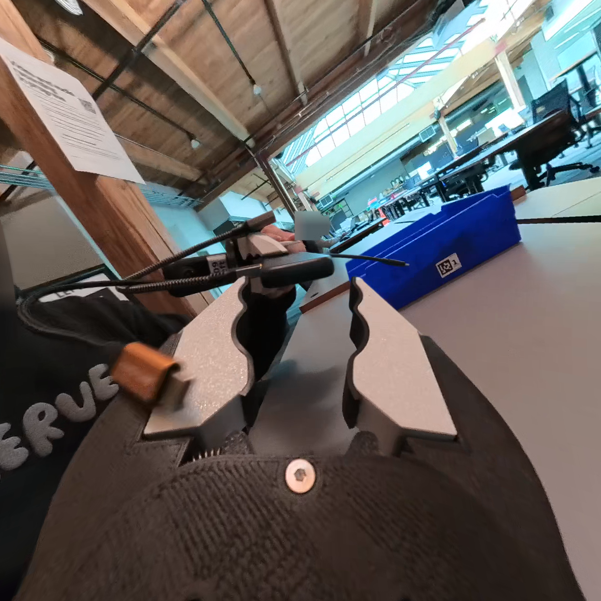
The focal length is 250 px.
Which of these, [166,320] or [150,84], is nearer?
[166,320]

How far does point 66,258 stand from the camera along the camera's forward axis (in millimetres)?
2912

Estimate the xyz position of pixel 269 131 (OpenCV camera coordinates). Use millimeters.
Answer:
(-618, -3320, 4957)

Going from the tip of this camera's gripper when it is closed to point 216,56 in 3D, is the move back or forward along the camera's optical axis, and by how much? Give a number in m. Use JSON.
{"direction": "forward", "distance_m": 2.915}

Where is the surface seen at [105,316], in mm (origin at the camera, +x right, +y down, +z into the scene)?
(-318, 27, 411)

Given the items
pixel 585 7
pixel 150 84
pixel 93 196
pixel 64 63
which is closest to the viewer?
pixel 93 196

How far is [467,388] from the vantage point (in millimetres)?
72

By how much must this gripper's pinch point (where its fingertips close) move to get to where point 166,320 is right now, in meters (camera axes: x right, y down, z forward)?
(-0.264, 0.053, 0.347)

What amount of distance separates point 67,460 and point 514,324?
51.8 cm

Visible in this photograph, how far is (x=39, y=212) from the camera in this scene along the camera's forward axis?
2872mm

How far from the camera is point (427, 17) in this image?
163.56 inches

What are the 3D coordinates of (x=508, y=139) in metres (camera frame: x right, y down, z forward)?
(2.298, -1.776, 2.786)

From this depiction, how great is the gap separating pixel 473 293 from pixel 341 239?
10.505 feet

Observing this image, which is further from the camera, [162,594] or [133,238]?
[133,238]

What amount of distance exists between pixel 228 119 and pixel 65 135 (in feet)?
12.55

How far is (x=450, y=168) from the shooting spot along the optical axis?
12.543 ft

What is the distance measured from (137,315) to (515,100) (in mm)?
7370

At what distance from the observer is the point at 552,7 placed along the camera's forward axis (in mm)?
4357

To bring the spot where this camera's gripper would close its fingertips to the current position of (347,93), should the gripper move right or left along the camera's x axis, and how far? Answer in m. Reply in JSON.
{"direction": "right", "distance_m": 0.864}

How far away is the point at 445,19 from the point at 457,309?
5706mm

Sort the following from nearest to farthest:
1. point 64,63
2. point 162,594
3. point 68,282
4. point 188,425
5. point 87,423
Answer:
point 162,594, point 188,425, point 87,423, point 68,282, point 64,63

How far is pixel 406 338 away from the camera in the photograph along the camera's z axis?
8.9 centimetres

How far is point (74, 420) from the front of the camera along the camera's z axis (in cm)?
30.3

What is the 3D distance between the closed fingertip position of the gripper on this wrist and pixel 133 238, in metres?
0.93

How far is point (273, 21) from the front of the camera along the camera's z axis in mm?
3086

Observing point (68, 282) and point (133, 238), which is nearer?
point (68, 282)

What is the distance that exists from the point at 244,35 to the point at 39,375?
4.26 metres
